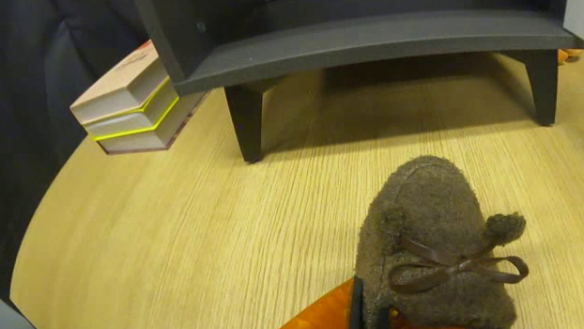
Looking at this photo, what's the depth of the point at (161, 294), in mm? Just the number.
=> 231
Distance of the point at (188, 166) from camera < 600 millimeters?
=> yes
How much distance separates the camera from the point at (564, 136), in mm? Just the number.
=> 212
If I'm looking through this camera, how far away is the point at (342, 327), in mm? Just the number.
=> 100
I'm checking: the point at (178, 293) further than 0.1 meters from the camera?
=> yes
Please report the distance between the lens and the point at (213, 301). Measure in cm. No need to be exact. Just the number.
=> 21
